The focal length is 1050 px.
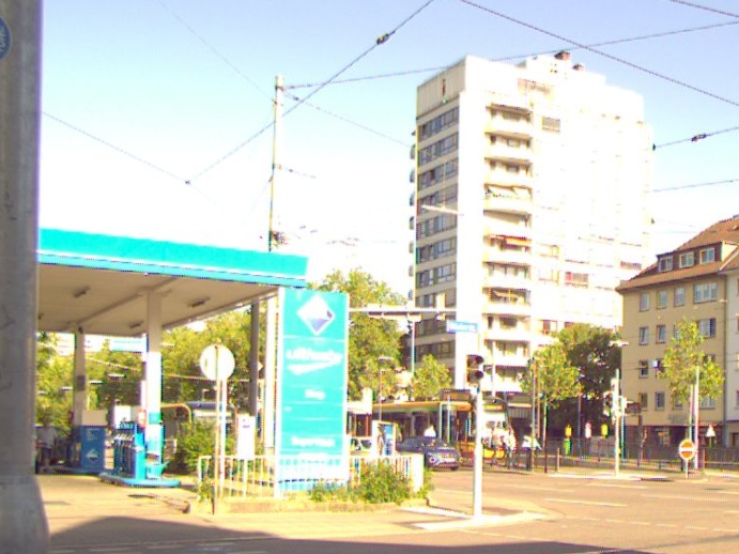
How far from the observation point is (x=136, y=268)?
2451cm

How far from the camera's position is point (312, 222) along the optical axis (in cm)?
3129

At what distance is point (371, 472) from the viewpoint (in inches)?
756

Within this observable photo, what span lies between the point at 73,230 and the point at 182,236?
2.23 meters

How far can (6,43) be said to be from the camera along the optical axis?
1.74 meters

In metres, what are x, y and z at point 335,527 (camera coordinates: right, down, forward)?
(-0.51, 3.60, 15.49)

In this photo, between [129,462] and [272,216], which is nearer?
[129,462]

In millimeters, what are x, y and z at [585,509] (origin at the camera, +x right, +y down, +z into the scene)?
(3997, 4125, 18935)

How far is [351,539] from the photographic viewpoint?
13513 mm

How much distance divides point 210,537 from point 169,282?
1357 centimetres

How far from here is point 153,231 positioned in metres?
23.3

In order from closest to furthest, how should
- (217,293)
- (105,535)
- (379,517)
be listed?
(105,535)
(379,517)
(217,293)

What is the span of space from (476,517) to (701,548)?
5.99m

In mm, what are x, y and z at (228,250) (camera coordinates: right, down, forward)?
(-3076, -496, 23969)

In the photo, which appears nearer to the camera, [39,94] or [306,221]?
[39,94]

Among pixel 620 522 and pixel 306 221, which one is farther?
pixel 306 221

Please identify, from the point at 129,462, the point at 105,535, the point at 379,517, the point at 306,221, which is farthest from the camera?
the point at 306,221

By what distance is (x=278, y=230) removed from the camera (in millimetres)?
33224

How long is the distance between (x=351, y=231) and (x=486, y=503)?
14.0 m

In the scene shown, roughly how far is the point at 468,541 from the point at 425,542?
2.08 ft

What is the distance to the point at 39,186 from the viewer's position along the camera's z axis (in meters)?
1.66

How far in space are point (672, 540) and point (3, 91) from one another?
12145 millimetres

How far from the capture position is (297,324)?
65.6 feet
